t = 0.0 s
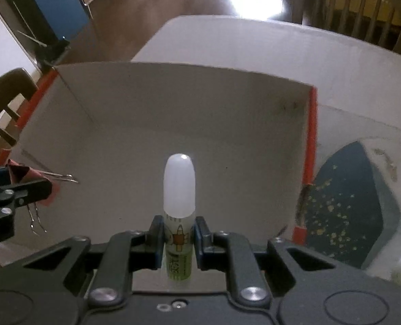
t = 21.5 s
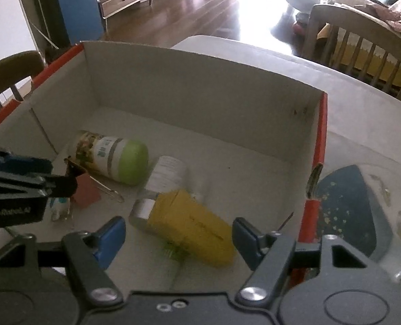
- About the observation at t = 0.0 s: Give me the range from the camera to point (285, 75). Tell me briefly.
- 1 foot, roughly.
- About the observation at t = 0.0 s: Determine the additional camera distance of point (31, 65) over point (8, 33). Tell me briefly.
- Close to 1 foot.
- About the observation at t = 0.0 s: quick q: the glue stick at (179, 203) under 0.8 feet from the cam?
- yes
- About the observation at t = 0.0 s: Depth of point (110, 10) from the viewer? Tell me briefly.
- 7 feet or so.
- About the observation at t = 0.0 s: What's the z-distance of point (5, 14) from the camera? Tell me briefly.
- Depth: 4 feet.
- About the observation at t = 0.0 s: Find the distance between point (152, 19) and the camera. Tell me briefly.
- Approximately 6 feet.
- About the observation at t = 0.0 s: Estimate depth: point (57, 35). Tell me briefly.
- 5 feet, roughly.
